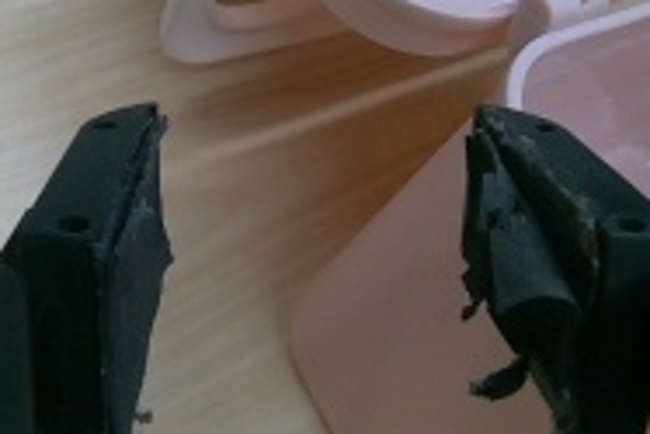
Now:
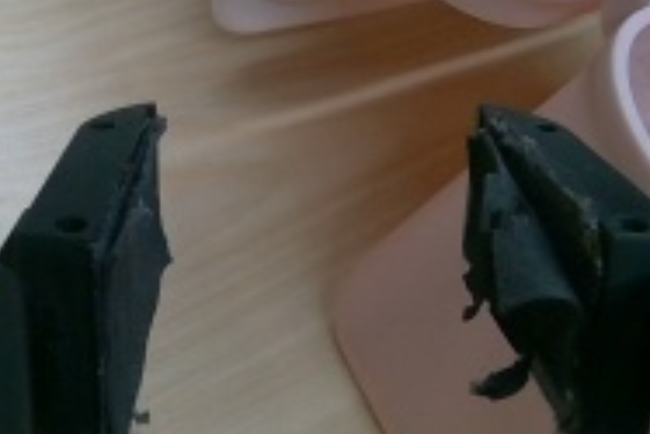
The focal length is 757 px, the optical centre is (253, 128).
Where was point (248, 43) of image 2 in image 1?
[200, 73]
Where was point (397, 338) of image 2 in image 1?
[346, 356]
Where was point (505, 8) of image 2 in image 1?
[418, 39]
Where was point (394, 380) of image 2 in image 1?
[345, 397]
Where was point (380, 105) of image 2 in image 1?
[336, 128]
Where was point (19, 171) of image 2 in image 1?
out of view
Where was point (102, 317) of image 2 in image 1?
on the gripper
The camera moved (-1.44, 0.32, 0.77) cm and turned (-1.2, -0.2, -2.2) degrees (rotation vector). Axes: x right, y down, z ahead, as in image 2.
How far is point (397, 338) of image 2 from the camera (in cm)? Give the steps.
Same point in image 1: (346, 356)
Lens distortion: small
Without the rotation = (346, 356) rotated by (1.2, 0.2, 2.2) degrees = (340, 342)
Parallax in x = 340 - 397 = -57 px
Pixels from centre = 340 - 253 = 87 px
Depth = (focal length * move right - pixels from centre * move ahead) / parallax = (757 * (-1.44) - 87 * 0.77) / (-57) = (-1090.08 - 66.99) / (-57) = -1157.07 / (-57) = 20.3 cm
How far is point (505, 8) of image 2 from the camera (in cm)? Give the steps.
Same point in image 1: (418, 39)
Lens distortion: small
Without the rotation = (418, 39) rotated by (1.2, 0.2, 2.2) degrees = (425, 29)
Parallax in x = 425 - 505 = -80 px
Pixels from centre = 425 - 253 = 172 px
Depth = (focal length * move right - pixels from centre * move ahead) / parallax = (757 * (-1.44) - 172 * 0.77) / (-80) = (-1090.08 - 132.44) / (-80) = -1222.52 / (-80) = 15.3 cm
